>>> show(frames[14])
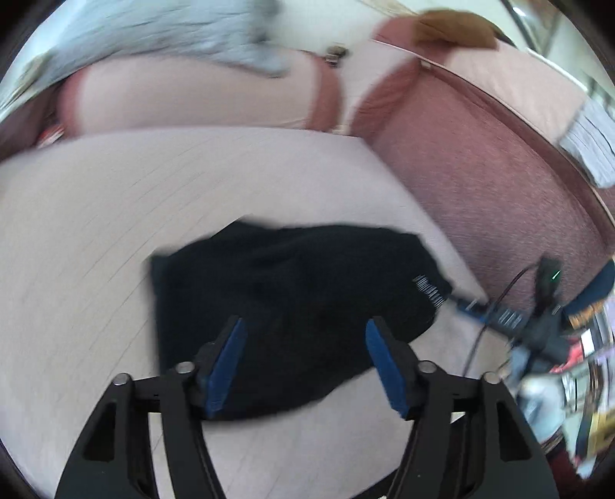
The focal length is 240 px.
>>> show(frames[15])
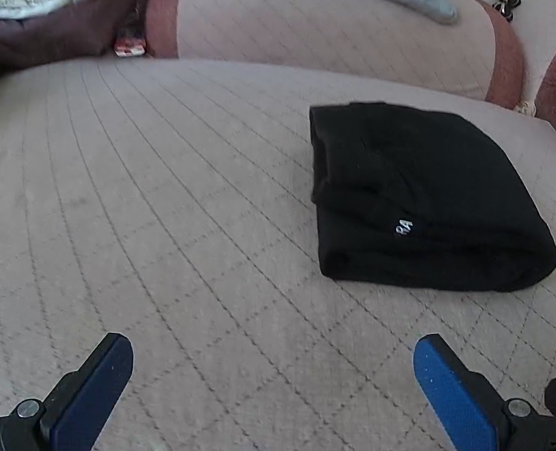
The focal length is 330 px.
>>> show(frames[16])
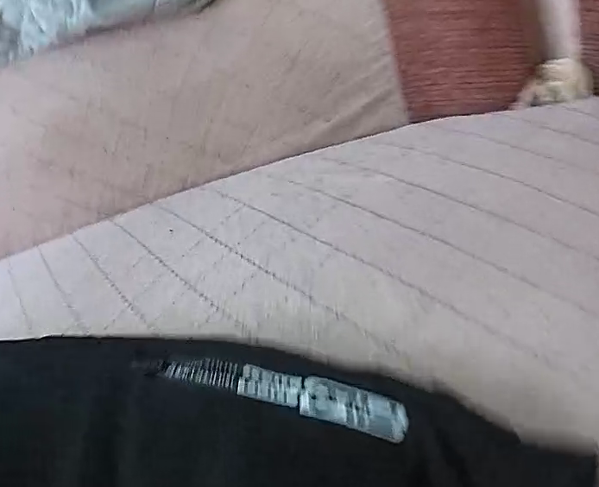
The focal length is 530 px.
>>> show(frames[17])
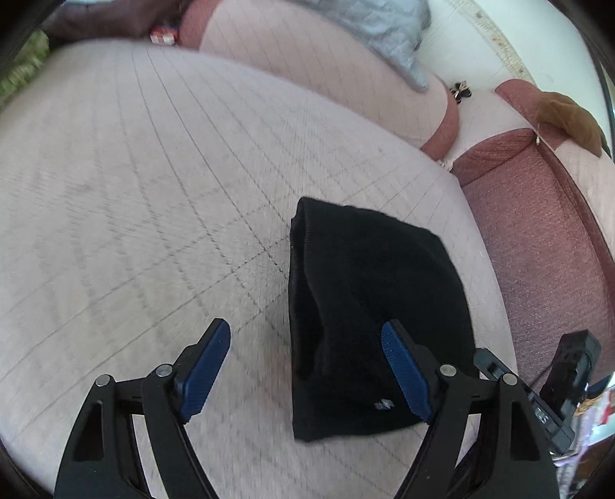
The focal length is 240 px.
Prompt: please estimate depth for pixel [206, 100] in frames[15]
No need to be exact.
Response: 0.39m

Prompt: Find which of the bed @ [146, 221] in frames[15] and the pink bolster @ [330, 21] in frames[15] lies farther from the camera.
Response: The pink bolster

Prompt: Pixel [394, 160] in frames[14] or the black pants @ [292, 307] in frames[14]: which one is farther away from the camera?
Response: Pixel [394, 160] in frames[14]

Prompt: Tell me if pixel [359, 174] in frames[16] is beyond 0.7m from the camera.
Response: No

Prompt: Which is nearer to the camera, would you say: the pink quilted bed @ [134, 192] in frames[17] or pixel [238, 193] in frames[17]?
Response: The pink quilted bed @ [134, 192] in frames[17]

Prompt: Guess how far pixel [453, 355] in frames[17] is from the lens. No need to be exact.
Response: 0.15m

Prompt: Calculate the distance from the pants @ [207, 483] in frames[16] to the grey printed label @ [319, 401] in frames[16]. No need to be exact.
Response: 0.06m

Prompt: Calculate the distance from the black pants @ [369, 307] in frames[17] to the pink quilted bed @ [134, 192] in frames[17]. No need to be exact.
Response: 0.19m

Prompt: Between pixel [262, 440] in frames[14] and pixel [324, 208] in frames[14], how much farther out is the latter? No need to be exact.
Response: 0.21m

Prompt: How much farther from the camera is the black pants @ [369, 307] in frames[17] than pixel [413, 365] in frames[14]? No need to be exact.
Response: 0.07m

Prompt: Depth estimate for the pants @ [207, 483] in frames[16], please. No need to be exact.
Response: 0.20m

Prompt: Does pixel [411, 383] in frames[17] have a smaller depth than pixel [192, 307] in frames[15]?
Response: Yes

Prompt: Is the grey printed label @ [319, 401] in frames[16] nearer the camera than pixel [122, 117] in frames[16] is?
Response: Yes

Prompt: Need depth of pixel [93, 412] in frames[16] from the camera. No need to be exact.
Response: 0.26m

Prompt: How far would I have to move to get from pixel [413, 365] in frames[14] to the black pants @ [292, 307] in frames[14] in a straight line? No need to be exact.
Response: 0.16m

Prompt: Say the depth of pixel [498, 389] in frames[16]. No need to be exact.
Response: 0.20m

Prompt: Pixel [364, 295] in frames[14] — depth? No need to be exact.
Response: 0.25m

